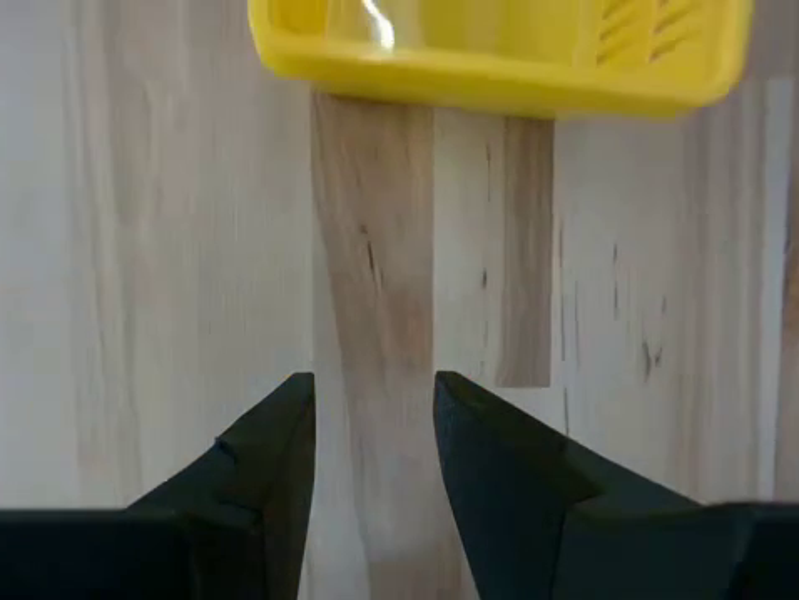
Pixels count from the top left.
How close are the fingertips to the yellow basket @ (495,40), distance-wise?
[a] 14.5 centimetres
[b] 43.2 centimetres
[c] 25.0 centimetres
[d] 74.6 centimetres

a

